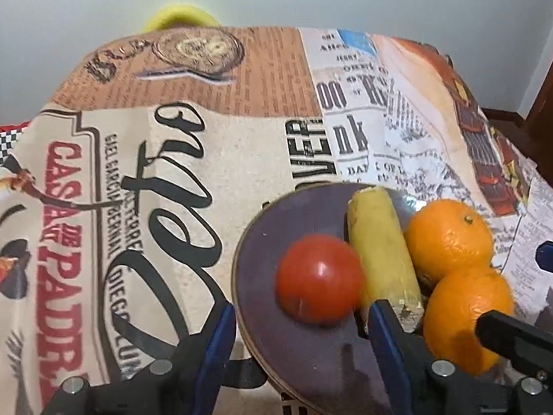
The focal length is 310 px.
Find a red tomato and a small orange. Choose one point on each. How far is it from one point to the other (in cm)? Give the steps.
Red tomato: pixel (321, 277), depth ≈ 15.2 cm
Small orange: pixel (471, 293), depth ≈ 14.0 cm
Offset in the image plane ≈ 7.7 cm
Depth offset = 15.2 − 14.0 = 1.2 cm
Total distance = √(offset in the image plane² + depth offset²) = √(7.7² + 1.2²) = 7.8 cm
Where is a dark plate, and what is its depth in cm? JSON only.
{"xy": [329, 369], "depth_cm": 15.7}
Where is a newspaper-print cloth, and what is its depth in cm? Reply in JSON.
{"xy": [94, 249], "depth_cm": 19.8}
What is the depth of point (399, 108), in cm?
35.3
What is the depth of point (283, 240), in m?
0.212
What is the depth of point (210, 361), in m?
0.081
